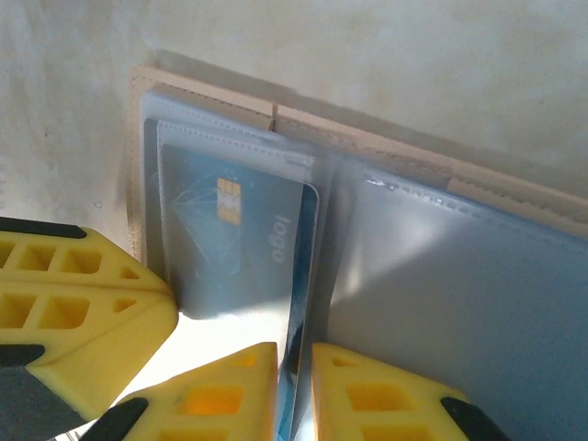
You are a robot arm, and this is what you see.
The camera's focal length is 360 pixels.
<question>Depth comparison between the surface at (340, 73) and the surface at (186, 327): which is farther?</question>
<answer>The surface at (186, 327)</answer>
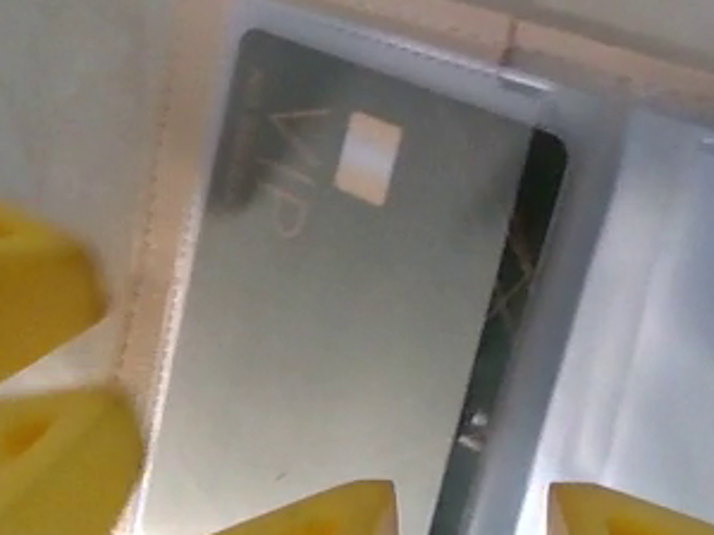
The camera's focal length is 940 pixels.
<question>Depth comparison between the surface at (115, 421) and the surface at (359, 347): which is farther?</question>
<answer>The surface at (359, 347)</answer>
